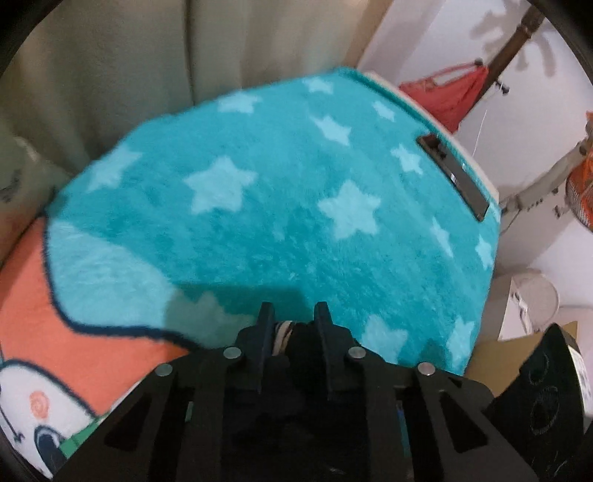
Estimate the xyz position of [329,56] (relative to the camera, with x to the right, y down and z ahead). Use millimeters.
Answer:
(59, -324, 281)

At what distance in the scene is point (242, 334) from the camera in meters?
0.091

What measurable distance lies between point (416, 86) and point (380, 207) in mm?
490

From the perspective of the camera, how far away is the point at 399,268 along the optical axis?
0.565 ft

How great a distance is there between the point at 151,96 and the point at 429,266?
0.322m

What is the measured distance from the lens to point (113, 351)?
0.334 ft

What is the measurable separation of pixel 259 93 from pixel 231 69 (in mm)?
57

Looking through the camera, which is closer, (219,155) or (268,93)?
(219,155)

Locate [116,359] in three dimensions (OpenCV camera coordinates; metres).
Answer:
(-0.115, 0.072, 0.100)

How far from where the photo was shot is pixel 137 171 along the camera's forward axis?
0.479 ft

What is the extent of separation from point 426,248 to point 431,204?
6.1cm

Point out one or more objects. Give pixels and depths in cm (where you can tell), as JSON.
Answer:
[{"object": "black remote-like bar", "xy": [452, 174], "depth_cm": 25.6}, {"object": "red bag", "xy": [449, 93], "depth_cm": 37.2}, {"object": "orange cartoon-print blanket", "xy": [56, 345]}, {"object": "teal star blanket", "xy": [259, 208], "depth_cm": 16.2}]

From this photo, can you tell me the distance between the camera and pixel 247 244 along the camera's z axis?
0.150m

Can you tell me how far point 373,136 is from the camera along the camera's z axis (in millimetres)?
235

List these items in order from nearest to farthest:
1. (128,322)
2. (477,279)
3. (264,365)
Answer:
1. (264,365)
2. (128,322)
3. (477,279)

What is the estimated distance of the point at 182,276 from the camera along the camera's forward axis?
13.3 cm

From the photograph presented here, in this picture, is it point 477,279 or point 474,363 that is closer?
point 474,363

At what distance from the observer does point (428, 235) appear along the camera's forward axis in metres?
0.197
